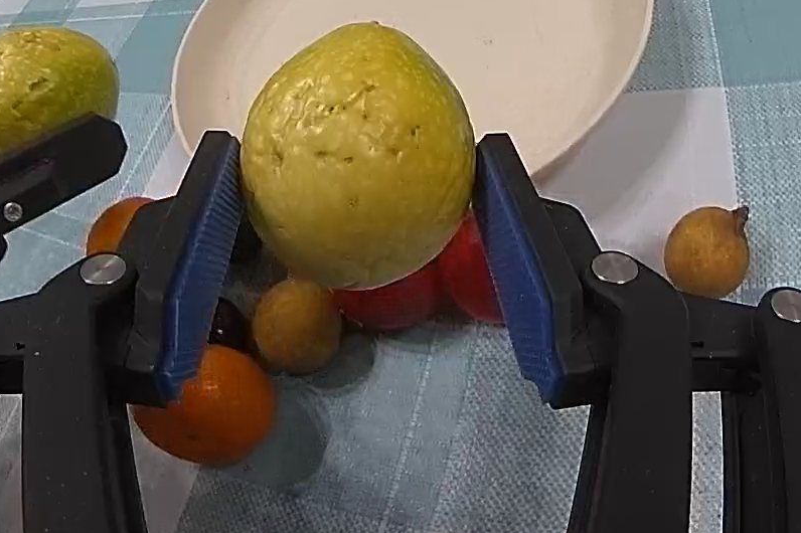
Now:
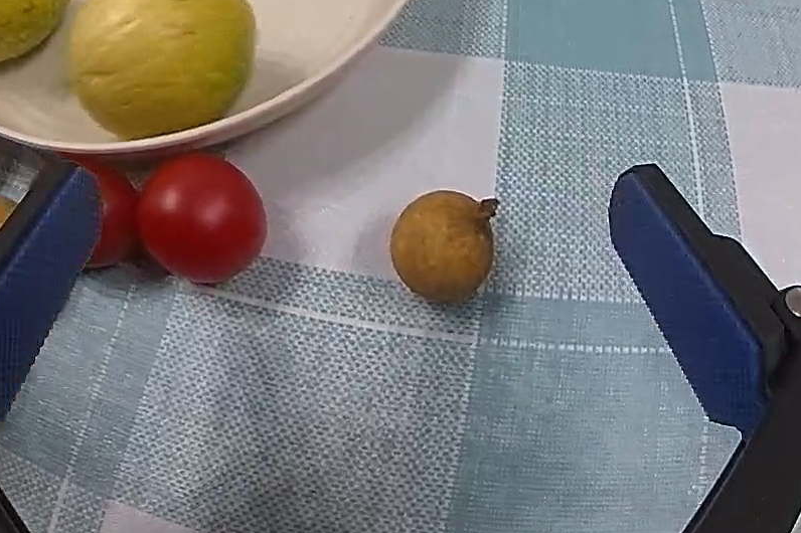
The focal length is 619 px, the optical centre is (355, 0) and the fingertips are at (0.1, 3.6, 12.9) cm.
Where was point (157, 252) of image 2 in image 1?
[464, 303]
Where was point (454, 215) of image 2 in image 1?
[717, 225]
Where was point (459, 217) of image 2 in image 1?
[721, 226]
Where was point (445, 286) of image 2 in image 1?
[717, 286]
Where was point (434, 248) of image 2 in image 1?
[706, 256]
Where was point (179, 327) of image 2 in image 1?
[484, 367]
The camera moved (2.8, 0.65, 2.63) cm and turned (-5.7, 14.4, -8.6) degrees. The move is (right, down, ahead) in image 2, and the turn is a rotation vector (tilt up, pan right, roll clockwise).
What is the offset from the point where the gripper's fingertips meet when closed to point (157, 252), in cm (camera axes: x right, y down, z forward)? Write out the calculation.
In image 1: (464, 303)
Lens distortion: too large to triangulate
Estimated depth: about 13.9 cm
Right of the camera: about -4.9 cm
Down from the camera: about 6.3 cm
Offset = (right, down, depth) - fingertips = (-4.9, 6.3, 13.9) - (0.1, 3.6, 12.9) = (-5.0, 2.7, 1.0) cm
Would closing now pinch that exact spot? no
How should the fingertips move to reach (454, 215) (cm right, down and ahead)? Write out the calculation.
In image 1: (717, 225)
Lens distortion: too large to triangulate
Estimated depth: about 13.8 cm
Right of the camera: about 2.3 cm
Down from the camera: about 5.0 cm
Offset = (right, down, depth) - fingertips = (2.3, 5.0, 13.8) - (0.1, 3.6, 12.9) = (2.2, 1.4, 0.9) cm
Would closing now pinch that exact spot? maybe
